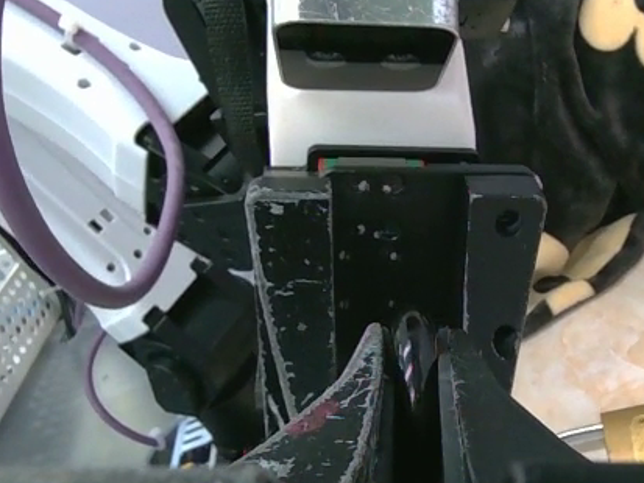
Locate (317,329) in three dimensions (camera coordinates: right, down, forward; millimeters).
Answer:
(-1, 23, 179)

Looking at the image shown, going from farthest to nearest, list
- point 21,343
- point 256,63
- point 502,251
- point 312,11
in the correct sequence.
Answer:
point 21,343
point 256,63
point 502,251
point 312,11

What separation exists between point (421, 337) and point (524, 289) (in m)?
0.057

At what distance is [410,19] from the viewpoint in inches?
5.75

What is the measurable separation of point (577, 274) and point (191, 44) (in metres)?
0.359

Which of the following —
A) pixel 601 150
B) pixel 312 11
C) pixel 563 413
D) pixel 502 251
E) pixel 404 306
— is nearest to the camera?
pixel 312 11

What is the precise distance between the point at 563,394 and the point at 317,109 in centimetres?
33.4

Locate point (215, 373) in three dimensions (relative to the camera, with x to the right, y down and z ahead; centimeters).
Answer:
(-6.9, 8.9, 47.5)

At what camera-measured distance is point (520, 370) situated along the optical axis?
47.6 cm

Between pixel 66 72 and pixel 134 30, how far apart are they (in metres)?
0.406

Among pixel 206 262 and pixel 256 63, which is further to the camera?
pixel 206 262

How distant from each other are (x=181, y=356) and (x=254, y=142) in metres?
0.226

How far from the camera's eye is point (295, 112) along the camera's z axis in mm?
188

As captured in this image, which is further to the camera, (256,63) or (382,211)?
(256,63)

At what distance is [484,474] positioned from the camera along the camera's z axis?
69 millimetres

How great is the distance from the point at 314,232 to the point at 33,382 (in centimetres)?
68.2

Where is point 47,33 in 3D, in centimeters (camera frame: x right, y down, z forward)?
(-12.0, -9.3, 32.7)

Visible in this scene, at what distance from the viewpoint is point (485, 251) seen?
6.87 inches

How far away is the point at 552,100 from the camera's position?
1.496 ft

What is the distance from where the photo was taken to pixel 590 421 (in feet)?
1.356

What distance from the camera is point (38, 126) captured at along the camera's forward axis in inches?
13.64

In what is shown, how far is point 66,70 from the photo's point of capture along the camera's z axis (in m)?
0.320

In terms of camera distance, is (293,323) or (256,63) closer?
(293,323)
